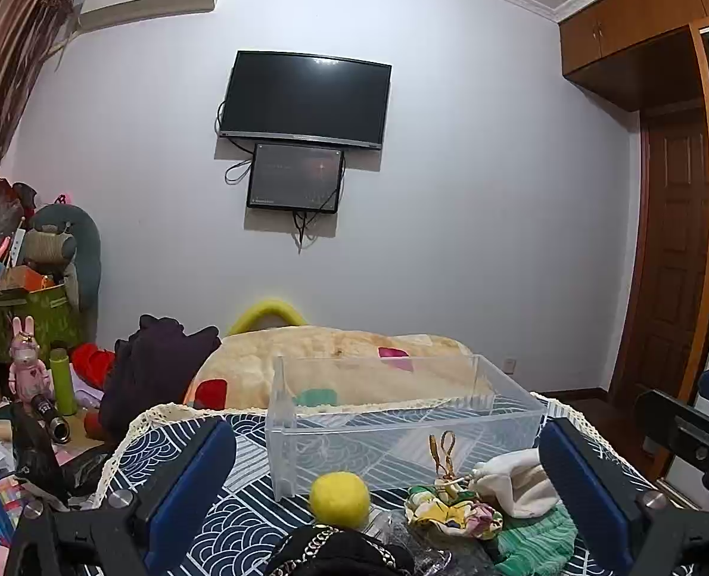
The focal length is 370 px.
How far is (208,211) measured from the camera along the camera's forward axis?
1.526 metres

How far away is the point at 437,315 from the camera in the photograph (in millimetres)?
1766

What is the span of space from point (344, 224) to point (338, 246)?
0.334 feet

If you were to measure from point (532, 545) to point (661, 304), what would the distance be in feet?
7.181

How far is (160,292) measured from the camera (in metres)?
1.540

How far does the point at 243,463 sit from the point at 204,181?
1.462 metres

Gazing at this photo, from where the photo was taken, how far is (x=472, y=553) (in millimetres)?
180

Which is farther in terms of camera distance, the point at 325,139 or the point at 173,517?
the point at 325,139

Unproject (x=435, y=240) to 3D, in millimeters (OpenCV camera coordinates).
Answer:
(380, -230, 1703)

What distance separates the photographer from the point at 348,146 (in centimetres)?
154.0

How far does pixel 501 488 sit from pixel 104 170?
1.910 meters

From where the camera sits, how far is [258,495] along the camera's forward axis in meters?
0.276

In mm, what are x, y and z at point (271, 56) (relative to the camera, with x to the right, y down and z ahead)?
(-393, -1048, 1393)

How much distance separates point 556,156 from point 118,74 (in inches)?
93.79

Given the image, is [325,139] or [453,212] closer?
[325,139]

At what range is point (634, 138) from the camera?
1.773 m

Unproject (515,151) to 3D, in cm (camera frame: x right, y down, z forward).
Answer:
(82.5, -73.5, 169.9)

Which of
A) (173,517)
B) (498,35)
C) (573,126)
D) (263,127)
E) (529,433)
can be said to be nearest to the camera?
(173,517)

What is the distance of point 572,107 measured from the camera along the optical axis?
5.617 ft

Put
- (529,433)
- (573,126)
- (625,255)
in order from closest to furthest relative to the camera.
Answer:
(529,433)
(573,126)
(625,255)

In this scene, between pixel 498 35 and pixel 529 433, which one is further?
pixel 498 35

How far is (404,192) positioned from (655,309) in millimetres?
1643

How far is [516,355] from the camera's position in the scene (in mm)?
1879
